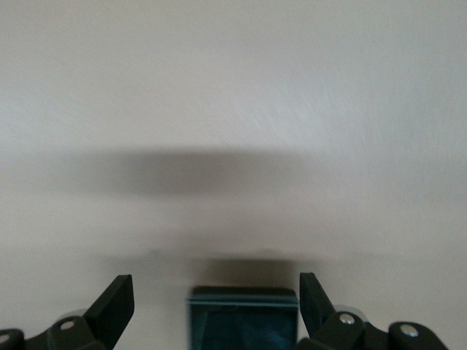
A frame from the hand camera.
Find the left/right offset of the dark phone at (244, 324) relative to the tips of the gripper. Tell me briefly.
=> 1.7 cm to the right or so.
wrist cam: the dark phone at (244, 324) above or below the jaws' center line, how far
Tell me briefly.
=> Just 4.0 cm down.
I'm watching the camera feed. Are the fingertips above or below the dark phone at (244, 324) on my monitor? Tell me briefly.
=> In the picture, the fingertips are above the dark phone at (244, 324).
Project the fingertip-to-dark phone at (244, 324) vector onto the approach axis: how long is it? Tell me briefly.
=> About 1.5 cm along the axis.
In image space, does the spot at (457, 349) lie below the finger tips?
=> Yes.
